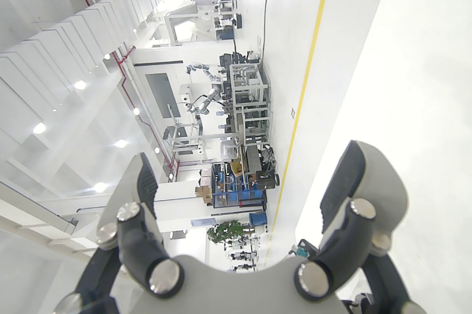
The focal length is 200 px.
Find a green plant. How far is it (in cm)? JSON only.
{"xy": [230, 229], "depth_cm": 560.2}
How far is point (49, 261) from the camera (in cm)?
418.7
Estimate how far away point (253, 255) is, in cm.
640.1
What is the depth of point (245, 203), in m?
5.46
